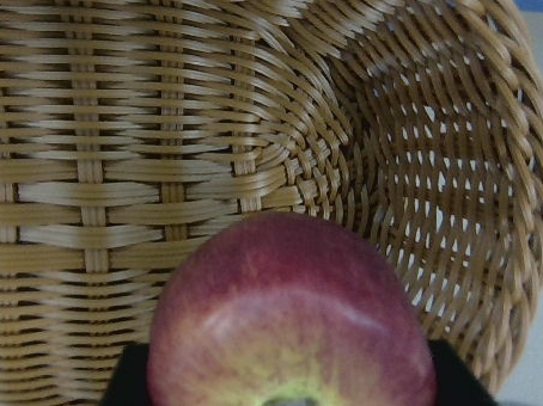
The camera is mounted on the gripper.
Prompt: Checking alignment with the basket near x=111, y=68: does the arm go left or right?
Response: The basket near x=111, y=68 lies to the gripper's left.

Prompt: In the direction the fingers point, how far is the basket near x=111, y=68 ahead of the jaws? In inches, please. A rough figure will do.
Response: The approach-axis offset between the TCP and the basket near x=111, y=68 is 2 inches.

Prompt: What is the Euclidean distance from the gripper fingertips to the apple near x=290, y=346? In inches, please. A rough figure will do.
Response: Measured from the fingertips, the apple near x=290, y=346 is 2 inches away.

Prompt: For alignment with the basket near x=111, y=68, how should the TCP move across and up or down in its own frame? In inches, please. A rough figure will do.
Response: Aligning the claw with the basket near x=111, y=68 in the gripper's frame takes 2 inches to the left and 3 inches up.

